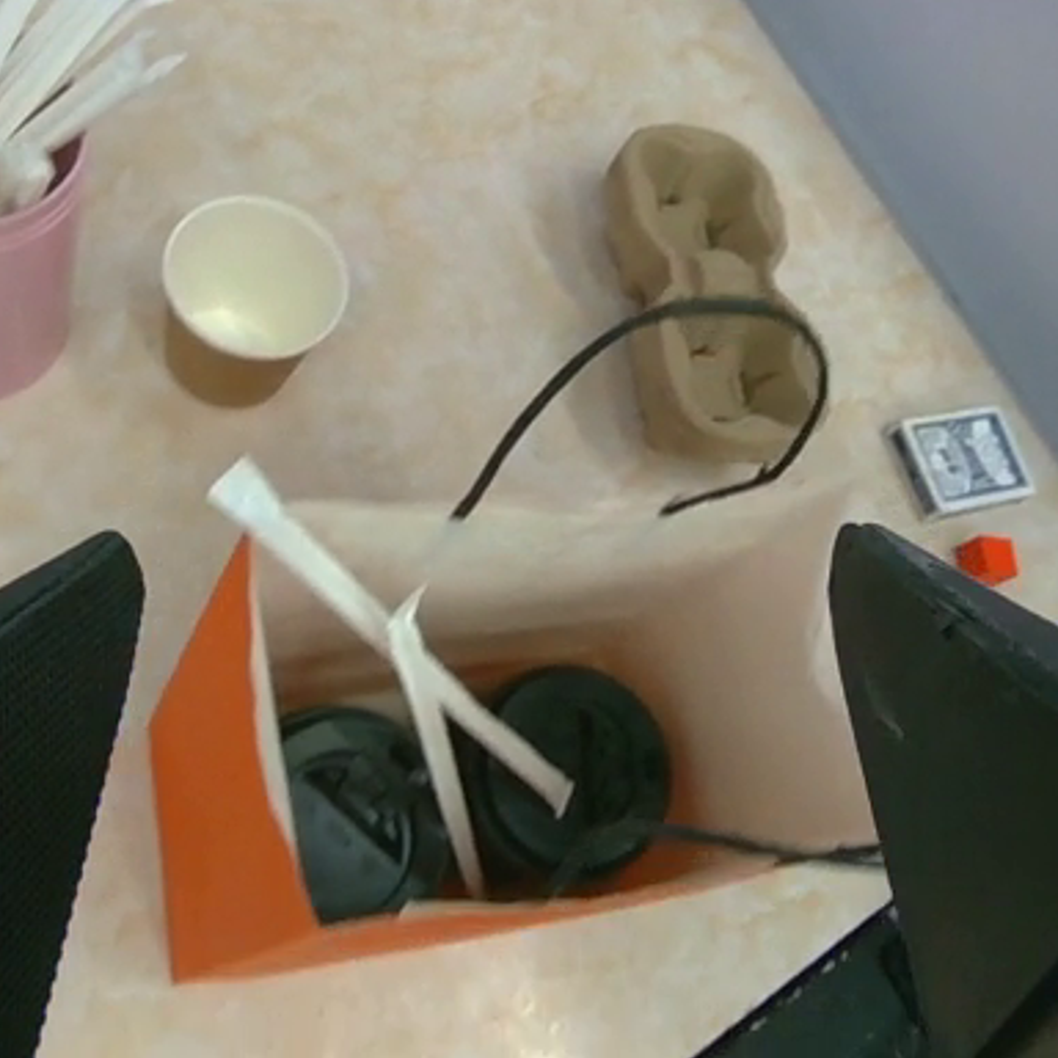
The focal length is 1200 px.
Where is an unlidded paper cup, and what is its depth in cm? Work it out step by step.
Location: (249, 268)
Opposite edges: (168, 305), (347, 292)
Size in pixels = √((347 - 168)² + (305 - 292)²) = 179 px
Physical size ≈ 8.9 cm
Depth = focal length · physical size / size in pixels = 1200 · 8.9 / 179 = 59.7 cm
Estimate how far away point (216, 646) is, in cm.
36.6
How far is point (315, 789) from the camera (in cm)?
43.4
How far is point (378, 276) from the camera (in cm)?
70.5
